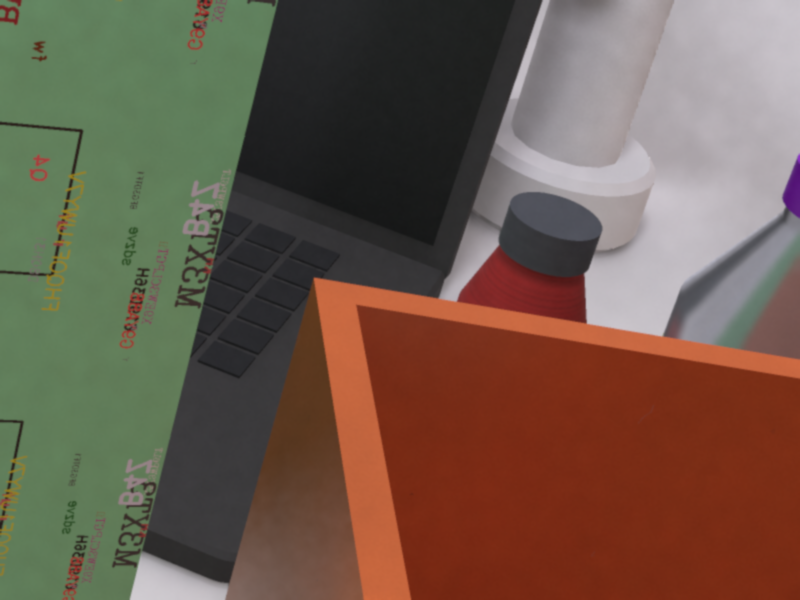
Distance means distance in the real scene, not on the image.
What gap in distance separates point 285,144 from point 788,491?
37.4cm

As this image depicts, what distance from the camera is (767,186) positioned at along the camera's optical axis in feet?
3.335

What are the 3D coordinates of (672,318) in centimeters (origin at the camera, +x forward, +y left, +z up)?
(61.7, -8.2, -0.6)

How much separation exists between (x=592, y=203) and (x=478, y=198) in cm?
5.1

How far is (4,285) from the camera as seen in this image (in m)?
0.326

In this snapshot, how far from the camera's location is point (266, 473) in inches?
18.83

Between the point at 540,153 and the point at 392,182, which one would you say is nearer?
the point at 392,182

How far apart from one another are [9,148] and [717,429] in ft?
0.735

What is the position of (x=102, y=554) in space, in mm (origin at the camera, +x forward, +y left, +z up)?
(362, 52, -45)

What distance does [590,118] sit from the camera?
879 millimetres

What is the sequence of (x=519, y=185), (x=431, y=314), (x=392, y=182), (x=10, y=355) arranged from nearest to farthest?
(x=10, y=355) → (x=431, y=314) → (x=392, y=182) → (x=519, y=185)

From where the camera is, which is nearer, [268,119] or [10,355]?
[10,355]

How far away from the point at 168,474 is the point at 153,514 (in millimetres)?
23

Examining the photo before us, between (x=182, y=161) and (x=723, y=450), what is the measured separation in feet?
0.678

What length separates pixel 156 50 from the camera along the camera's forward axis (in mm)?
312

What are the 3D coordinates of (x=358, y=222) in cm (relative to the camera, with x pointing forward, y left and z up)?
(82.8, 1.7, 3.1)

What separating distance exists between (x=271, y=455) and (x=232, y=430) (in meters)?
0.214

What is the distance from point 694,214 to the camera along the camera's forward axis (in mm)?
965

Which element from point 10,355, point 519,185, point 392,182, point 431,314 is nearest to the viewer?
point 10,355

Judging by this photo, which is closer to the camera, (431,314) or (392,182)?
(431,314)

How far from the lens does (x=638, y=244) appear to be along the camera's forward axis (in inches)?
36.27

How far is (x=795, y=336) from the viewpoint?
1.928 feet

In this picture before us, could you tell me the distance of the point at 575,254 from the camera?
0.631 m
